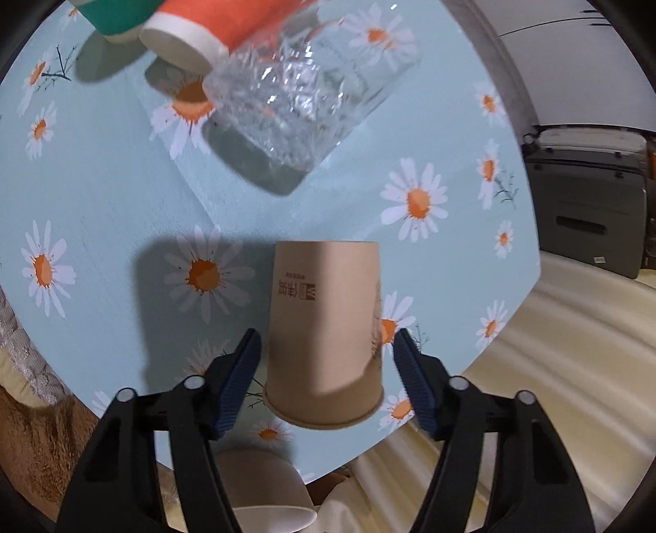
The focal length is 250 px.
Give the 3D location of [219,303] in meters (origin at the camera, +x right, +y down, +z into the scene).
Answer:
(-0.063, 0.018, 0.142)

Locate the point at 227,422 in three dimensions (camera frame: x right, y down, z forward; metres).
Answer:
(-0.033, 0.051, 0.070)

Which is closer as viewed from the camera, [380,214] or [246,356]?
[246,356]

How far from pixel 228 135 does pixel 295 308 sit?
0.336ft

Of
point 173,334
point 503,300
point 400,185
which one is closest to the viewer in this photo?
point 173,334

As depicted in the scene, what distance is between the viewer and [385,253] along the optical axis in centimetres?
17.1

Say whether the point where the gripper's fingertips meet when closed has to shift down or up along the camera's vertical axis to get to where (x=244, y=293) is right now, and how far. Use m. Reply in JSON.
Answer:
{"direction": "up", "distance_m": 0.024}

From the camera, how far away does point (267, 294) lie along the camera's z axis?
15.1 centimetres

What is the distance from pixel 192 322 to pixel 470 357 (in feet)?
0.92

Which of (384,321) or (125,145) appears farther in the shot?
(384,321)

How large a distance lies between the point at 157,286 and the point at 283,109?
4.69 inches

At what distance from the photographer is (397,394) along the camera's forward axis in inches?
8.48

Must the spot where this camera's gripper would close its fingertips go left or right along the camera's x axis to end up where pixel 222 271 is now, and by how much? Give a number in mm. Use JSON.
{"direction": "left", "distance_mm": 61}

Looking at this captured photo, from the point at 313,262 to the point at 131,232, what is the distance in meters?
0.11

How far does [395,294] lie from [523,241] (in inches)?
7.99

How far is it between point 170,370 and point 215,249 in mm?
92

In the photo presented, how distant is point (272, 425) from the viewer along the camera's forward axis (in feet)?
0.58

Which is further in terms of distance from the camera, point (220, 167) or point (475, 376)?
point (475, 376)

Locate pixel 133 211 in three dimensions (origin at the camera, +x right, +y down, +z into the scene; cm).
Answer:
(-11.0, -3.5, 11.1)

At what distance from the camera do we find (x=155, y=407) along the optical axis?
63 millimetres

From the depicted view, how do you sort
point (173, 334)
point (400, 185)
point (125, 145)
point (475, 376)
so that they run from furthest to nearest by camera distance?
point (475, 376) → point (400, 185) → point (173, 334) → point (125, 145)

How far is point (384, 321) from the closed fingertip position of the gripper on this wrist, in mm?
71

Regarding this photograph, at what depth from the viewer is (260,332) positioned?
155mm

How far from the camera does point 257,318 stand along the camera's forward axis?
0.15m

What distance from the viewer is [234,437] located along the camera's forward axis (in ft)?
0.56

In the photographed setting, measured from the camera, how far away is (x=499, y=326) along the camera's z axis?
254 mm

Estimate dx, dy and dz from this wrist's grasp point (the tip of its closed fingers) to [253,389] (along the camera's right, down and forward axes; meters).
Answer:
(-0.053, 0.048, 0.035)
